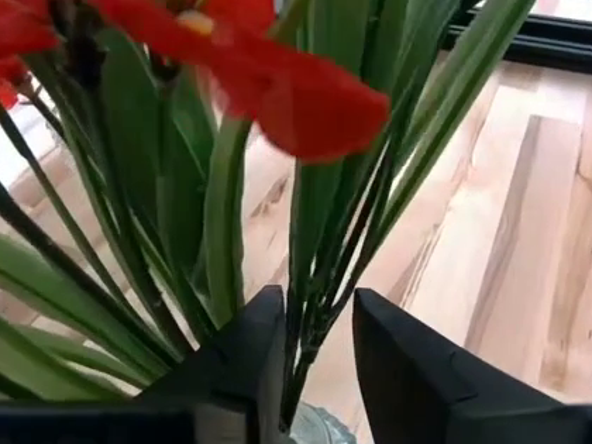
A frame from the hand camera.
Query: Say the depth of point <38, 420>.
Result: That's 3.4 cm.
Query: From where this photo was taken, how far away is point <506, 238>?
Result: Roughly 33.8 cm.
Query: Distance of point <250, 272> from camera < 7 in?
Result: No
